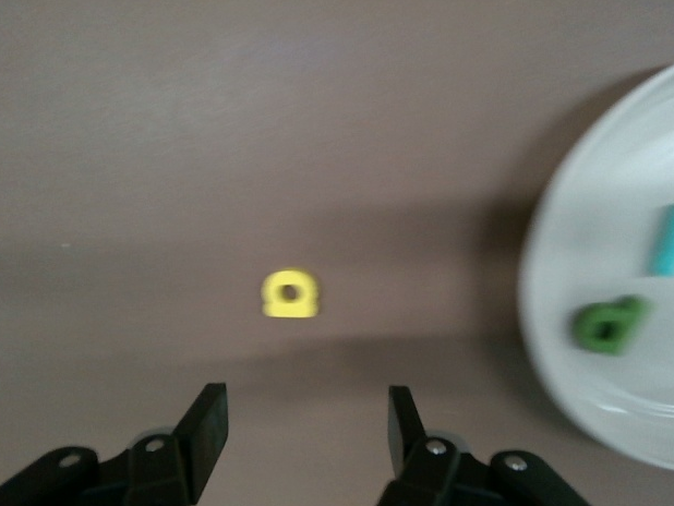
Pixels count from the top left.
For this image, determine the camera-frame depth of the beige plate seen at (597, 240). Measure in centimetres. Approximately 19.8 centimeters.
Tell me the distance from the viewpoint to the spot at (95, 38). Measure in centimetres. Approximately 20.0 centimeters.
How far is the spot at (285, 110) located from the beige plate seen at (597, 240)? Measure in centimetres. Approximately 16.1 centimeters.
